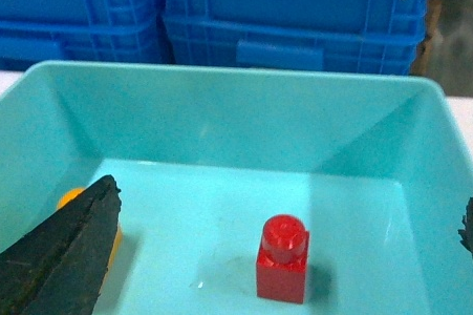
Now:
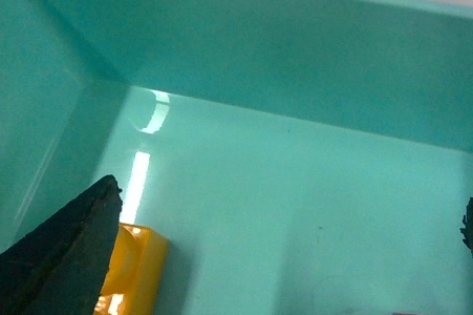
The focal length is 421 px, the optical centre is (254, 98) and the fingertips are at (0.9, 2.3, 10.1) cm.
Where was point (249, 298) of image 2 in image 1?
[173, 259]
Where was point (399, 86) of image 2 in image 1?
[270, 130]
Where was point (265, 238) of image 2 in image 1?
[185, 227]
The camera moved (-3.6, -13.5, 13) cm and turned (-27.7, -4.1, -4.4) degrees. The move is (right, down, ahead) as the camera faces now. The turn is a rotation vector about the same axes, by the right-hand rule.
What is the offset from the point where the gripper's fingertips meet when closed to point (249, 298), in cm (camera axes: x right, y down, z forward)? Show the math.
Match in image 1: (173, 259)
Lens distortion: small
With the camera's turn undone = (173, 259) rotated by (27.7, 4.1, 4.4) degrees = (204, 43)
Shift in y = 43 − 298 = -255 px
Pixels from centre = 43 − 98 = -55 px
Depth = (focal length × move down − pixels from centre × move ahead) ÷ shift = (421 × (-13.5) − (-55) × 13) ÷ (-255) = (-5683.5 − (-715)) ÷ (-255) = -4968.5 ÷ (-255) = 19.5 cm
Right of the camera = (x − centre x) × depth ÷ focal length = (249 − 254) × 19.5 ÷ 421 = -0.2 cm
Down from the camera = (y − centre y) × depth ÷ focal length = (298 − 98) × 19.5 ÷ 421 = 9.3 cm
Offset = (right, down, depth) − fingertips = (-0.2, 9.3, 19.5) − (0.9, 2.3, 10.1) = (-1.1, 7.0, 9.4) cm
Between the fingers? no
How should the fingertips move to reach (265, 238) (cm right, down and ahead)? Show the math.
Match in image 1: (185, 227)
Lens distortion: small
With the camera's turn undone = (185, 227) rotated by (27.7, 4.1, 4.4) degrees = (216, 14)
Shift in y = 14 − 238 = -224 px
Pixels from centre = 14 − 98 = -84 px
Depth = (focal length × move down − pixels from centre × move ahead) ÷ shift = (421 × (-13.5) − (-84) × 13) ÷ (-224) = (-5683.5 − (-1092)) ÷ (-224) = -4591.5 ÷ (-224) = 20.5 cm
Right of the camera = (x − centre x) × depth ÷ focal length = (265 − 254) × 20.5 ÷ 421 = 0.5 cm
Down from the camera = (y − centre y) × depth ÷ focal length = (238 − 98) × 20.5 ÷ 421 = 6.8 cm
Offset = (right, down, depth) − fingertips = (0.5, 6.8, 20.5) − (0.9, 2.3, 10.1) = (-0.4, 4.5, 10.4) cm
Between the fingers? no
